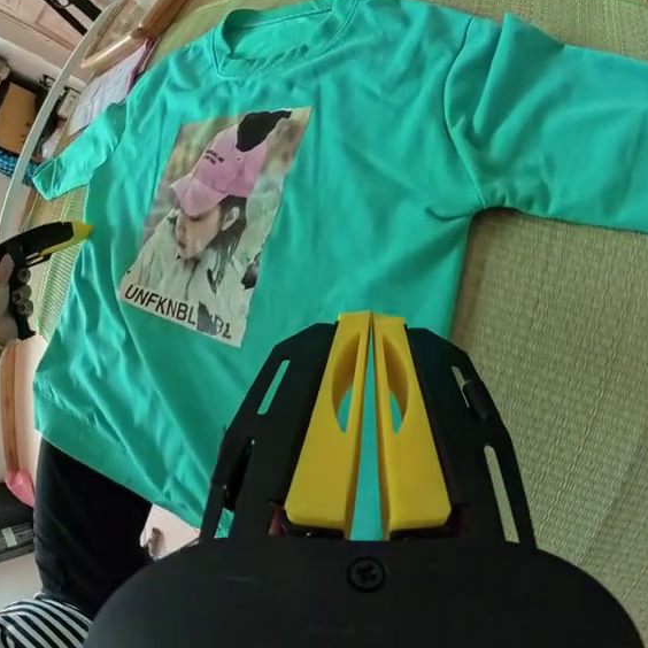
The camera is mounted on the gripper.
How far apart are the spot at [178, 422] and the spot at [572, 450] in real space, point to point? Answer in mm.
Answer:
417 millimetres
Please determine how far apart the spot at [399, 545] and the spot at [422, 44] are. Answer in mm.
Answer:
444 millimetres
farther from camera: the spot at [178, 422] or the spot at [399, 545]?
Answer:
the spot at [178, 422]
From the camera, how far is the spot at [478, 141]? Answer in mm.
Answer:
251 millimetres
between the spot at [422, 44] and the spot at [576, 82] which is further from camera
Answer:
the spot at [422, 44]
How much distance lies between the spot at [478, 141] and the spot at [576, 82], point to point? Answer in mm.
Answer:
148 millimetres
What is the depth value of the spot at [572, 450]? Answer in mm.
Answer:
205 millimetres
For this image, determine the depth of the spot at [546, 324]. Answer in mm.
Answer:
228 millimetres
